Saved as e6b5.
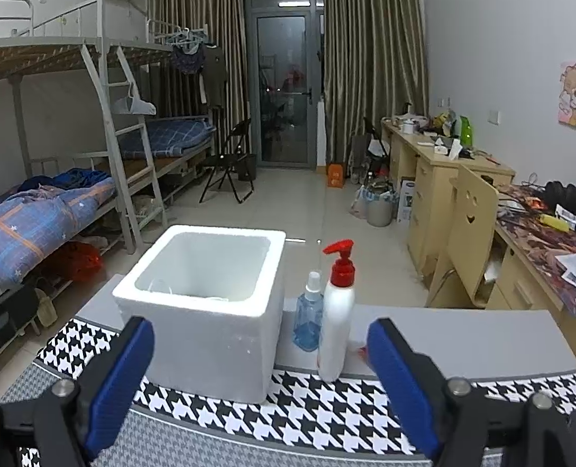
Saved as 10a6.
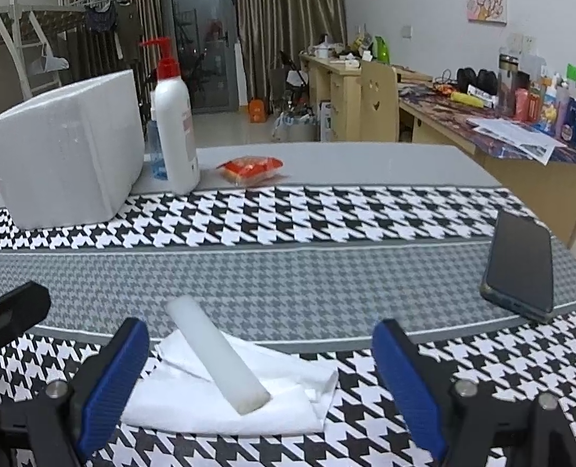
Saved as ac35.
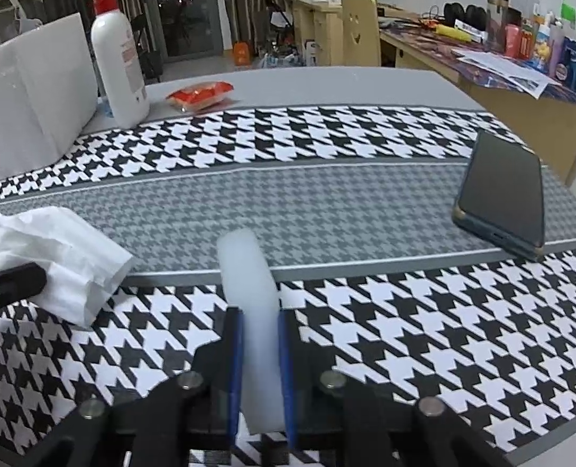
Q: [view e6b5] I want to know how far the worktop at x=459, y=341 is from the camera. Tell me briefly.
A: Looks like 45.7 cm.
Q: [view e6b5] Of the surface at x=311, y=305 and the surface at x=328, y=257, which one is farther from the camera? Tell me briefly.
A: The surface at x=328, y=257 is the more distant one.
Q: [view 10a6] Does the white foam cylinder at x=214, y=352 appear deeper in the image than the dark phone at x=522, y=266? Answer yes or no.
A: No
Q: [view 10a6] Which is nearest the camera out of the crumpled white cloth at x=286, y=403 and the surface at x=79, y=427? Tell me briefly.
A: I'd say the surface at x=79, y=427.
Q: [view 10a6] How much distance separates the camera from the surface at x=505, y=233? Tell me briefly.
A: Around 29.2 cm.
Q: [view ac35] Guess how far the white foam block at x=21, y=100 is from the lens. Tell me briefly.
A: Approximately 23.0 cm.
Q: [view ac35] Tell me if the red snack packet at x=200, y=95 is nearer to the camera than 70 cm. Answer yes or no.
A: Yes
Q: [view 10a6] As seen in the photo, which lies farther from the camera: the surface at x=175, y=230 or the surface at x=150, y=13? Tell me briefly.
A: The surface at x=150, y=13 is further.
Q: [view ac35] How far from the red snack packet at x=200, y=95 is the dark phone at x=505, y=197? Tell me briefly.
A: 32.1 cm
